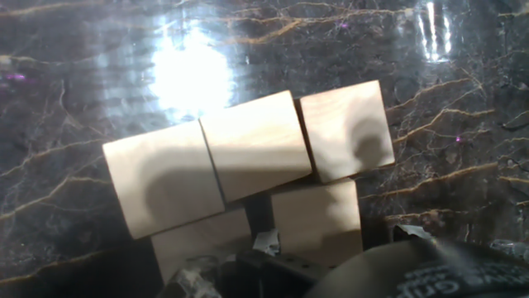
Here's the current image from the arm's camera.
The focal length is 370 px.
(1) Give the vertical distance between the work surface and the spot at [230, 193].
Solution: ~4.8 centimeters
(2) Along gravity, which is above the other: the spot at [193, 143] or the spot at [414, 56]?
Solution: the spot at [193, 143]
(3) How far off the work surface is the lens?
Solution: ~24.2 centimeters
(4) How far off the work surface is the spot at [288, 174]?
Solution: ~4.9 centimeters
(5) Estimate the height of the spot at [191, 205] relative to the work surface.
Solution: ~4.8 centimeters
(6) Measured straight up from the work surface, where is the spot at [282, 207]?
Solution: ~4.9 centimeters
